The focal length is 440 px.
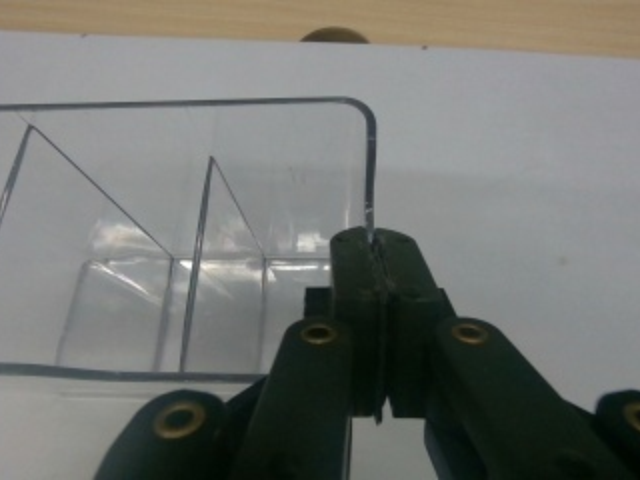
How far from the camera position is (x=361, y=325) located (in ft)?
0.260

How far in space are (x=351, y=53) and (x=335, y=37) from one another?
3.9 cm

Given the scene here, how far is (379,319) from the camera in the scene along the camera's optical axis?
8.0 centimetres

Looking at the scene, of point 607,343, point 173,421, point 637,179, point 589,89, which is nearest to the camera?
point 173,421

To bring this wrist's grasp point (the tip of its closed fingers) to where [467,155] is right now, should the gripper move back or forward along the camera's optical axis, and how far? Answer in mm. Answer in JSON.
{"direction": "forward", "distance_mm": 96}

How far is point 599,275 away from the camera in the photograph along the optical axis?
0.180 meters

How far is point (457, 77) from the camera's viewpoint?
8.93 inches

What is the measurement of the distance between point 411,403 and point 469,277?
0.382 ft

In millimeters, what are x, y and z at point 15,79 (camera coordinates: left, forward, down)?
(171, 246, -90)

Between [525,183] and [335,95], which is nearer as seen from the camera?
[525,183]

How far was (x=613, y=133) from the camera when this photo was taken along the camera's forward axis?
0.208 m

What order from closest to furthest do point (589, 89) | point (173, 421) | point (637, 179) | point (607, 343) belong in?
point (173, 421) → point (607, 343) → point (637, 179) → point (589, 89)

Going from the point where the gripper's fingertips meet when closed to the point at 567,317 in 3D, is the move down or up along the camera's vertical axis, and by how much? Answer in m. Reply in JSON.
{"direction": "down", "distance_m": 0.023}

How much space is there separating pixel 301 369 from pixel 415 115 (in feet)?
0.597

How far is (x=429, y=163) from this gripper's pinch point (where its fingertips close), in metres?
0.113

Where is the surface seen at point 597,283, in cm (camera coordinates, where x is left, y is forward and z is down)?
(-11.7, 17.9, 1.8)

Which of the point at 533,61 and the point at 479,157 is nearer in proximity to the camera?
the point at 479,157

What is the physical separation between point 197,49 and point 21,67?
0.332ft

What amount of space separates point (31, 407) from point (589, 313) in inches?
8.97

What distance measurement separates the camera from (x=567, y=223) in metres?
0.191

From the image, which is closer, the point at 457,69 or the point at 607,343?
the point at 607,343

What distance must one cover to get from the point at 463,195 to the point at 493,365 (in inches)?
5.76

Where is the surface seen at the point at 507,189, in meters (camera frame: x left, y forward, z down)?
(-0.087, 0.199, -0.024)

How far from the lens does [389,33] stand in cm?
26.7

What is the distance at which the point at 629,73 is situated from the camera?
0.725 feet

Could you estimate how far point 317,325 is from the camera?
74 millimetres

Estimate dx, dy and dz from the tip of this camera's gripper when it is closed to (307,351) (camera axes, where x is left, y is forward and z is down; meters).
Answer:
(0.014, -0.044, 0.009)
